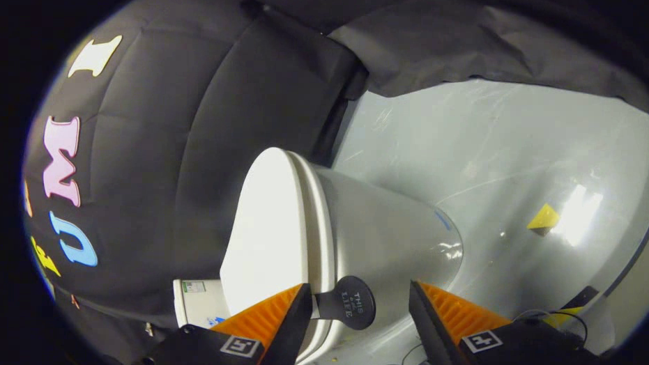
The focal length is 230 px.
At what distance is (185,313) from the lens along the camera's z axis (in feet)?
1.345

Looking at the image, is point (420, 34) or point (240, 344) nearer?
point (240, 344)

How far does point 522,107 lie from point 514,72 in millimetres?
121

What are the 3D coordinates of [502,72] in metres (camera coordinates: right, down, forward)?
(0.400, -0.316, 0.355)

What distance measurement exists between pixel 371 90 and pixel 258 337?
0.902 m

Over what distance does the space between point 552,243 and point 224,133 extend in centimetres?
87.3

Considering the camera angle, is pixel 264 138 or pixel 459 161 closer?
pixel 459 161

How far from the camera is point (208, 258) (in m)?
0.869

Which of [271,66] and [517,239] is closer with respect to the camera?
[517,239]

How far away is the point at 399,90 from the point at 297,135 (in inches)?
15.68

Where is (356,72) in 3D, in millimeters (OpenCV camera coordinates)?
(110, -514, 818)

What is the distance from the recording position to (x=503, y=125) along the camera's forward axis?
34.8 cm

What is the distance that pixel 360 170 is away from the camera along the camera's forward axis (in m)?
0.728

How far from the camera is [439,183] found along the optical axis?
0.470 meters

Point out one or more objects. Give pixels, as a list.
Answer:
- toilet lid (270,230)

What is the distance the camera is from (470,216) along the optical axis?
38.3cm

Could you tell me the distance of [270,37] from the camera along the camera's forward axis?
57.8cm

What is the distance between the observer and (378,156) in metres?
0.668
